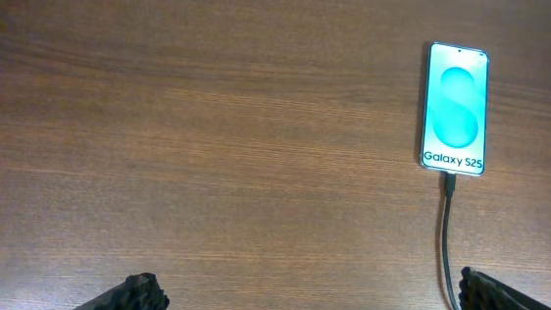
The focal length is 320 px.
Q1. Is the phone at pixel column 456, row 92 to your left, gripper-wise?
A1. no

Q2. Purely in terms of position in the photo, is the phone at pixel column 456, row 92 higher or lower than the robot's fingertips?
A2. higher

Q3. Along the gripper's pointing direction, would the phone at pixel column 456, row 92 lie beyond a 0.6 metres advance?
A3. no

